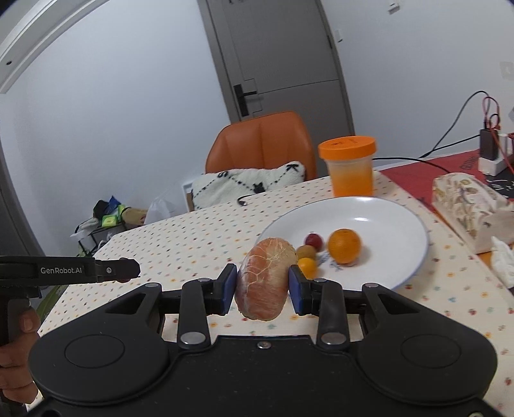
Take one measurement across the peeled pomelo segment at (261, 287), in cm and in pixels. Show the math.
Actual span ≈ 4.9 cm
Edges: (252, 320), (276, 237)
Span in pixels = √((276 − 252)² + (320 − 237)²) = 86 px
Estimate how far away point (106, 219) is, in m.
1.585
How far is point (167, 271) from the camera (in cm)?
35.2
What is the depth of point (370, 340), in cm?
5.2
